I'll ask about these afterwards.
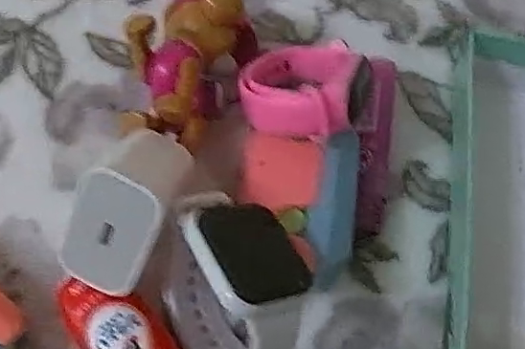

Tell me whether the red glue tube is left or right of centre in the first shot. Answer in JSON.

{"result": "left"}

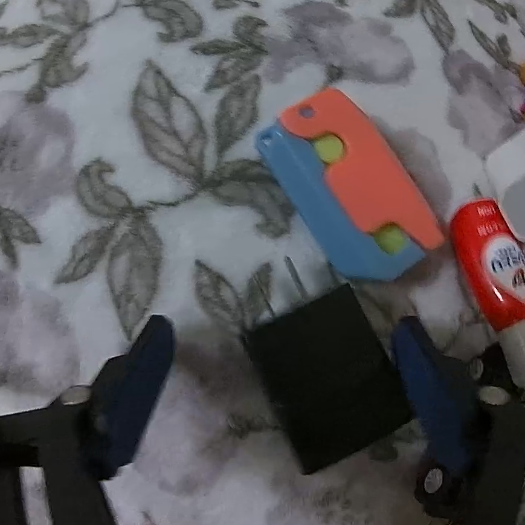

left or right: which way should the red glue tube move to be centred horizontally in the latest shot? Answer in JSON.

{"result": "left"}

